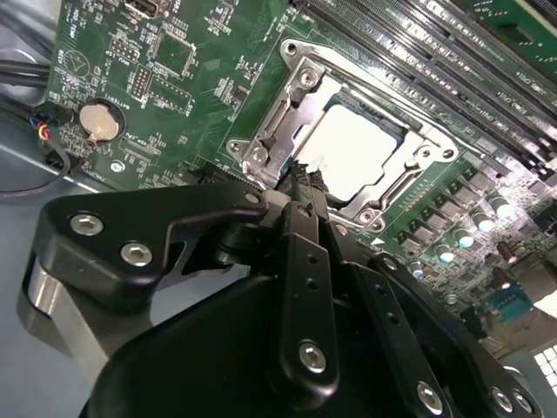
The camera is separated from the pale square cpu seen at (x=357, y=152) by 17 centimeters.
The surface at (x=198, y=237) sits 10 centimeters from the camera.
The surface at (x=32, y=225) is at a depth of 16 centimeters.
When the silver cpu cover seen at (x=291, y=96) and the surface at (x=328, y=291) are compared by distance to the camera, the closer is the surface at (x=328, y=291).
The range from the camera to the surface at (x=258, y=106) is 17 centimeters.
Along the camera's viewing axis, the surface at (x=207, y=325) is 7 centimeters out.
